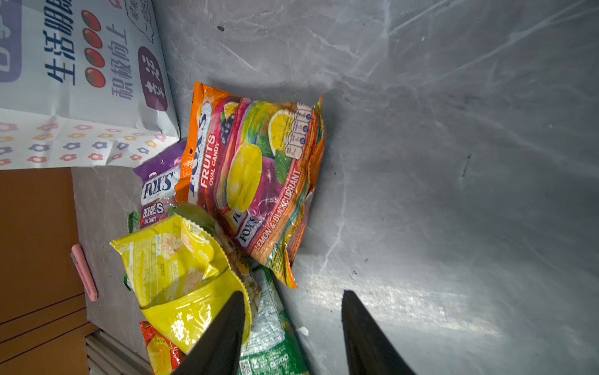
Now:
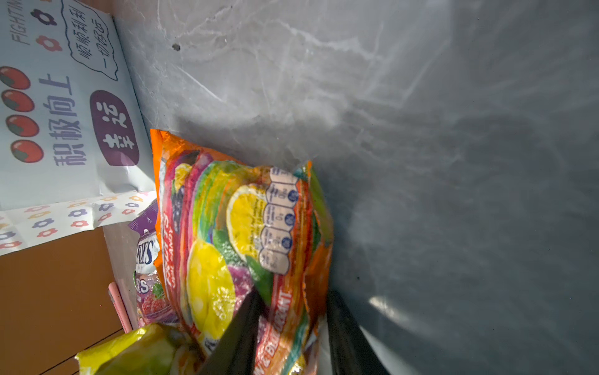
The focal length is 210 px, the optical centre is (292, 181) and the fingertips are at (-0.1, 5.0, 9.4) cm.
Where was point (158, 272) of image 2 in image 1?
[177, 194]
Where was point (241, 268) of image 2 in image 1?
[269, 159]
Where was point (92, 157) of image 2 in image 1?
[136, 95]
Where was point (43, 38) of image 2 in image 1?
out of view
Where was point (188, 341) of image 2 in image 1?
[218, 221]
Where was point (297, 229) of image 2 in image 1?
[309, 134]
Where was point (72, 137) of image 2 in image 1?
[125, 76]
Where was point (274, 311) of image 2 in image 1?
[286, 186]
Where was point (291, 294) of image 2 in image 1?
[300, 172]
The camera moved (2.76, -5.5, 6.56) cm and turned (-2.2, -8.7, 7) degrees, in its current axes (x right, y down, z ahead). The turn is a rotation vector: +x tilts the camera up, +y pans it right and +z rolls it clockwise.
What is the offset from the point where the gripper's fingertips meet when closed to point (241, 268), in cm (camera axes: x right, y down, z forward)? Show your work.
In image 1: (269, 159)
Lens distortion: small
With the camera's turn undone = (269, 159) rotated by (2.2, 8.7, -7) degrees = (298, 152)
Disparity in y = 152 - 268 = -116 px
Pixels from centre = 152 - 181 = -29 px
Depth = (focal length * move down - pixels from centre * move ahead) / disparity = (210 * (-5.5) - (-29) * 6.56) / (-116) = (-1155 - (-190.24)) / (-116) = -964.76 / (-116) = 8.3 cm
Right of the camera ≈ -2.0 cm
Down from the camera ≈ 3.2 cm
From the fingertips = (right, down, depth) - fingertips = (-2.0, 3.2, 8.3) - (-0.1, 5.0, 9.4) = (-1.9, -1.8, -1.1) cm
Between the fingers? no
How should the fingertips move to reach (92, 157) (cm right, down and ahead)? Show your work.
In image 1: (136, 95)
Lens distortion: small
With the camera's turn undone = (136, 95) rotated by (2.2, 8.7, -7) degrees = (170, 111)
Disparity in x = 170 - 92 = 78 px
Pixels from centre = 170 - 292 = -122 px
Depth = (focal length * move right - pixels from centre * move ahead) / disparity = (210 * 2.76 - (-122) * 6.56) / 78 = (579.6 - (-800.32)) / 78 = 1379.92 / 78 = 17.7 cm
Right of the camera = (x - centre x) * depth / focal length = (92 - 292) * 17.7 / 210 = -16.9 cm
Down from the camera = (y - centre y) * depth / focal length = (157 - 181) * 17.7 / 210 = -2.0 cm
From the fingertips = (right, down, depth) - fingertips = (-16.9, -2.0, 17.7) - (-0.1, 5.0, 9.4) = (-16.8, -7.0, 8.3) cm
Between the fingers? no
